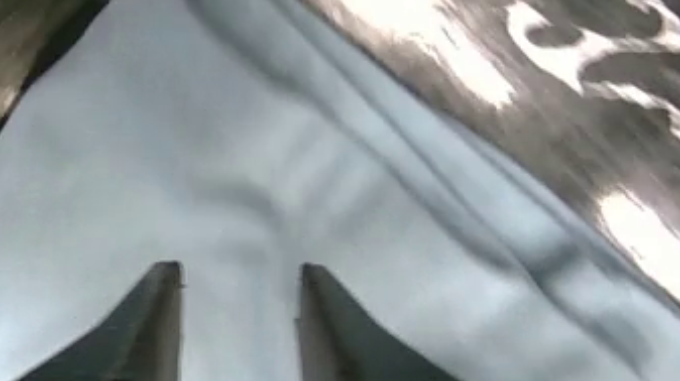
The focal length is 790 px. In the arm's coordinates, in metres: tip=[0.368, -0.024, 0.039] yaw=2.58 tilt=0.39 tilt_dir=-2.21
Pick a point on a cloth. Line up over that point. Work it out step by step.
Cloth: at (212, 134)
Where the gripper would land: (233, 205)
Error right in the image: about -0.005 m
Error up in the image: about 0.018 m
Image right, in the arm's axes = (cos(yaw), sin(yaw)) = (cos(2.58), sin(2.58)) = (-0.846, 0.533)
Image up, in the arm's axes = (-sin(yaw), cos(yaw)) = (-0.533, -0.846)
Move = error right * image right + error up * image up = -0.005 * (-0.846, 0.533) + 0.018 * (-0.533, -0.846) = (-0.005, -0.018) m
Target = tip + move = (0.368, -0.024) + (-0.005, -0.018) = (0.363, -0.042) m
Distance to move = sqrt((-0.005)^2 + (-0.018)^2) = 0.019 m
Already lined up (within 0.02 m)? 0.019 < 0.02, so yes
